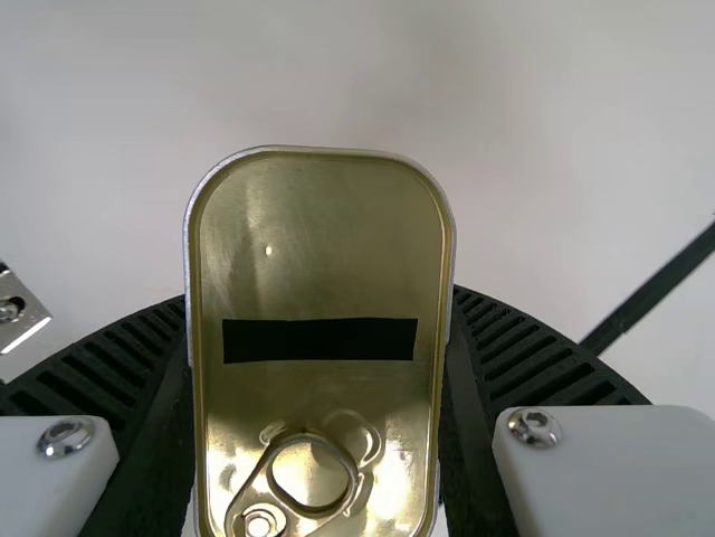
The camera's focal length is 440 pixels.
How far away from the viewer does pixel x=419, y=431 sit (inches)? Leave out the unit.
3.8

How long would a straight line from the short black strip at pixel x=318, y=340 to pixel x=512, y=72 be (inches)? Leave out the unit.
10.0

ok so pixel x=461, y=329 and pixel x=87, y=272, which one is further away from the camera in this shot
pixel x=87, y=272

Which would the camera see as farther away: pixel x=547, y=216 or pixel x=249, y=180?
pixel x=547, y=216

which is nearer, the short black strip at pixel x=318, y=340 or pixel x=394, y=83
short black strip at pixel x=318, y=340

